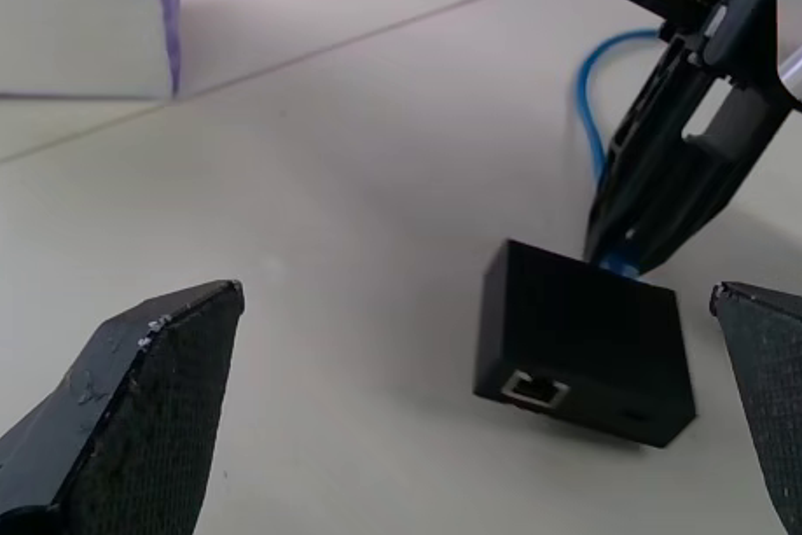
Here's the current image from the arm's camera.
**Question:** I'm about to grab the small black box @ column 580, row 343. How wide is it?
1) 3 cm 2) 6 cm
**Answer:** 2

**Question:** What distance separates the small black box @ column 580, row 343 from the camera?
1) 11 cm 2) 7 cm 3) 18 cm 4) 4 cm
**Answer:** 3

